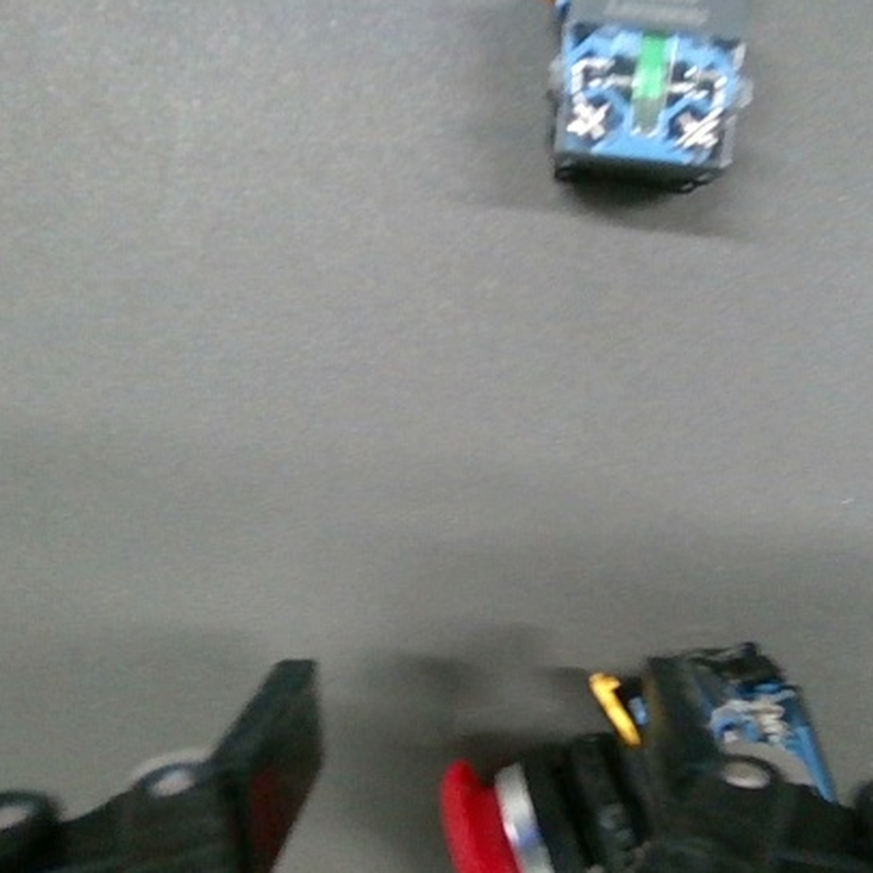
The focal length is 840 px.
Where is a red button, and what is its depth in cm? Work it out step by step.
Location: (482, 867)
Edges: (452, 854), (505, 837)
Apparent size = √((505 − 452)² + (854 − 837)²) = 56 px
Actual size ≈ 1.1 cm
Distance = focal length × actual size / apparent size = 840 × 1.1 / 56 = 16.5 cm
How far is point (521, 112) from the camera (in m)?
0.181
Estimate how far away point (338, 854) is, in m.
0.198
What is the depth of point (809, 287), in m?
0.186
